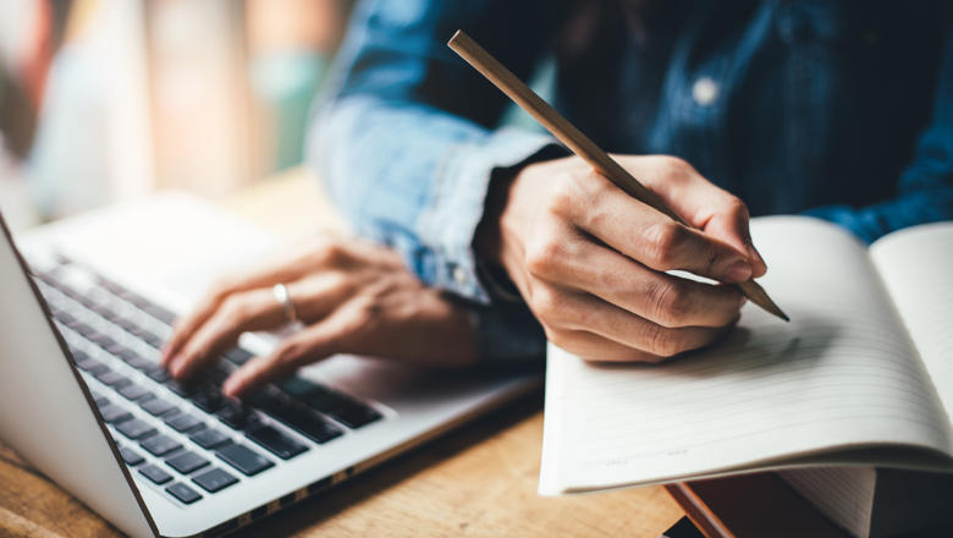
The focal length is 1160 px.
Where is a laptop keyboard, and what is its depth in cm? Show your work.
Pixel: (181, 412)
Endpoints: (34, 278), (296, 456)
Apparent size = sqrt((296 - 34)^2 + (456 - 278)^2) = 317 px
Real size ≈ 13.9 cm
Distance from the camera = focal length * real size / apparent size = 1160 * 13.9 / 317 = 50.9 cm
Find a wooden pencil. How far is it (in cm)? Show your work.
Pixel: (579, 143)
Endpoints: (455, 36), (789, 319)
Apparent size = sqrt((789 - 455)^2 + (319 - 36)^2) = 438 px
Real size ≈ 16.1 cm
Distance from the camera = focal length * real size / apparent size = 1160 * 16.1 / 438 = 42.6 cm
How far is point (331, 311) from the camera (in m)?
0.561
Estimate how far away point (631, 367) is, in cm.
46.7
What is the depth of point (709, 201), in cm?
45.4
